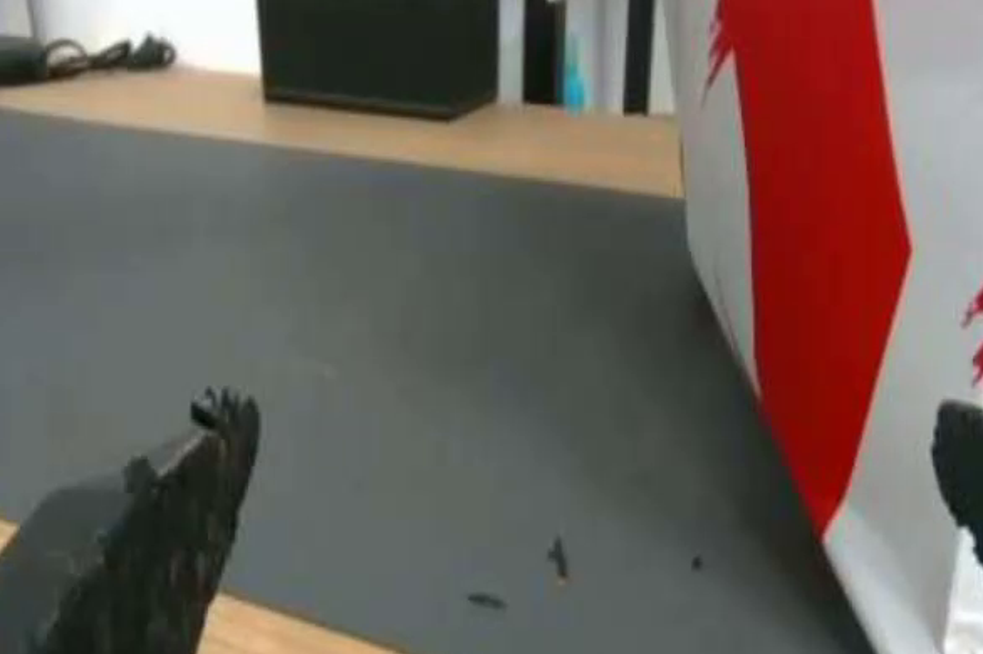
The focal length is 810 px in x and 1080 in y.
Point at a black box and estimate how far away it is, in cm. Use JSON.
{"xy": [371, 37], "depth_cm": 73.2}
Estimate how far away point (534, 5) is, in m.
0.95
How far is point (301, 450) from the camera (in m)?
0.31
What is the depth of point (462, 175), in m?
0.61
